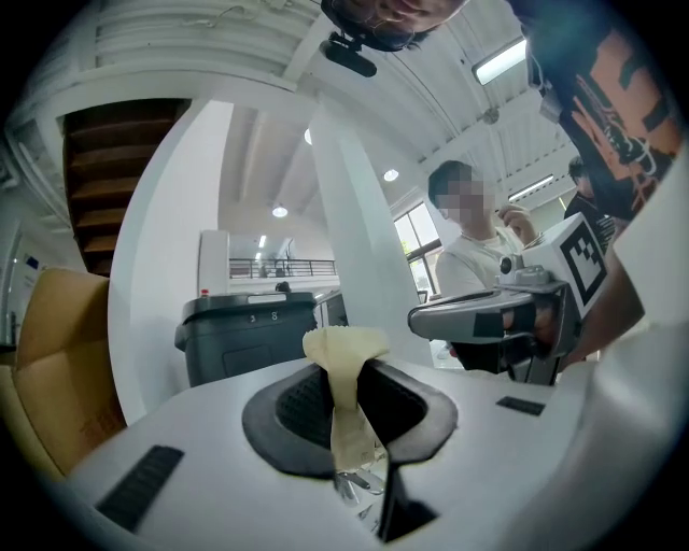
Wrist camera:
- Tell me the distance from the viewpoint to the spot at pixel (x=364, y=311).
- 62.5 cm.
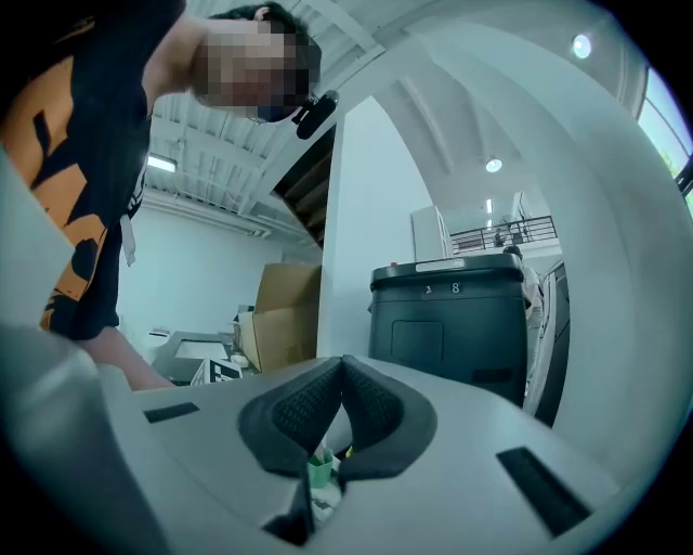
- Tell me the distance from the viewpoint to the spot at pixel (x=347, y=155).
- 91.1 cm.
